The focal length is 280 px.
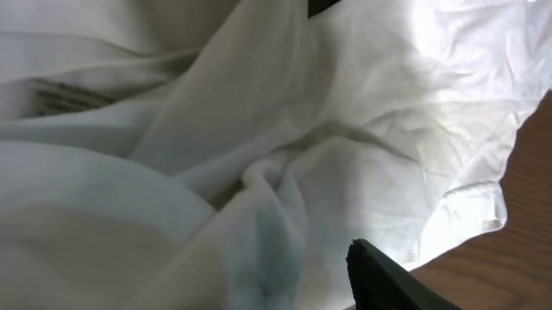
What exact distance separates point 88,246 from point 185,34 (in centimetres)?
7.9

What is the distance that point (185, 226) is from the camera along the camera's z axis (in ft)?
0.336

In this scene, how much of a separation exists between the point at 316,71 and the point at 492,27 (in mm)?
130

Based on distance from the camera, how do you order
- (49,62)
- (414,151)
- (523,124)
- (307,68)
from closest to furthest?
(49,62), (307,68), (414,151), (523,124)

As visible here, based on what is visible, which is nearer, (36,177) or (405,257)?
(36,177)

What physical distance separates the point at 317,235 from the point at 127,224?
0.078m

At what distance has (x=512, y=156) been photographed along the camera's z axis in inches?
7.64

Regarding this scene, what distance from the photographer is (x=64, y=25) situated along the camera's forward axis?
0.084m

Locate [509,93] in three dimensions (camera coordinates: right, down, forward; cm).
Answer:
(15.3, -4.1, 18.3)

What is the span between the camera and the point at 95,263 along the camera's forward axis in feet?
0.300

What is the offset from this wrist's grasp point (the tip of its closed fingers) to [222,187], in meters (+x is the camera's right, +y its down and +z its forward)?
(-0.020, -0.021, 0.014)

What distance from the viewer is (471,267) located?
181 millimetres

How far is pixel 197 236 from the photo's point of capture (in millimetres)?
103

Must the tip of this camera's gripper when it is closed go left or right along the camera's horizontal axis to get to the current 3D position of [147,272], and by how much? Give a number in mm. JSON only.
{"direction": "left", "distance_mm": 44}

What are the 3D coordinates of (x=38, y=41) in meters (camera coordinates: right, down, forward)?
(-0.071, -0.034, 0.082)

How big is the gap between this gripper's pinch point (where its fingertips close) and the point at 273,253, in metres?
0.024

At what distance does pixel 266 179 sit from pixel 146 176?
0.148 ft

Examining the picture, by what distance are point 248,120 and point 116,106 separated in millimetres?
46

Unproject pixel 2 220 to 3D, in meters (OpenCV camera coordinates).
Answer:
(-0.080, 0.019, 0.080)

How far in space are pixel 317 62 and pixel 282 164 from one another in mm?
48

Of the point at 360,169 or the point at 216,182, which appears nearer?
the point at 216,182

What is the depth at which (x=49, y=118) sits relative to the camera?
8.5cm

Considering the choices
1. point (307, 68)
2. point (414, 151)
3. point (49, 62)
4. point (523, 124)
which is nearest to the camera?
point (49, 62)

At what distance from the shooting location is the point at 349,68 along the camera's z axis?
0.130 metres

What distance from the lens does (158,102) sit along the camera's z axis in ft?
0.318

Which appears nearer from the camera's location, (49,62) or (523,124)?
(49,62)

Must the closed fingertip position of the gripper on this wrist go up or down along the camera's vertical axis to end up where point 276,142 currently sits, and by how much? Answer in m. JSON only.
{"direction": "up", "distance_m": 0.039}
